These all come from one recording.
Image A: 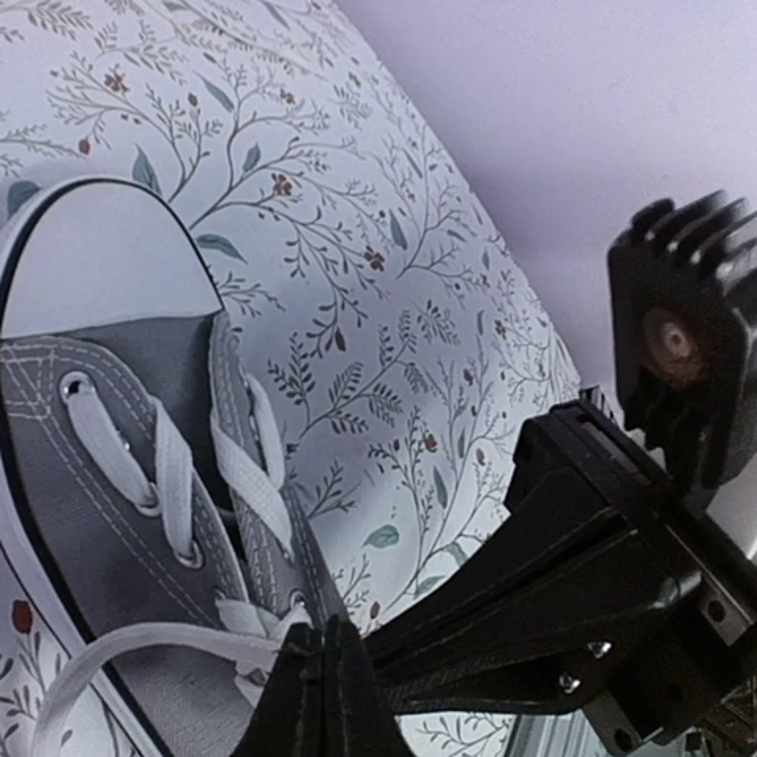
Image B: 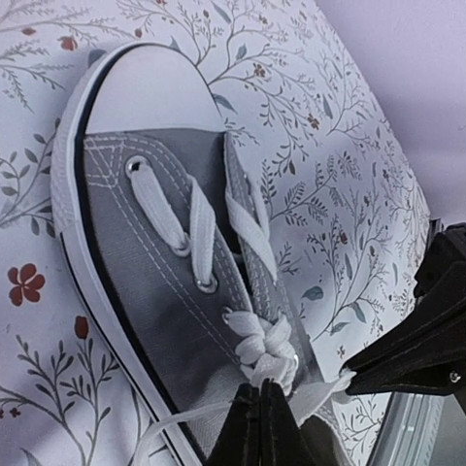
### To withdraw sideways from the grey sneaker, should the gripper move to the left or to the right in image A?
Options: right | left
right

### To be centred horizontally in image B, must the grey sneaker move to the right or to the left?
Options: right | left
right

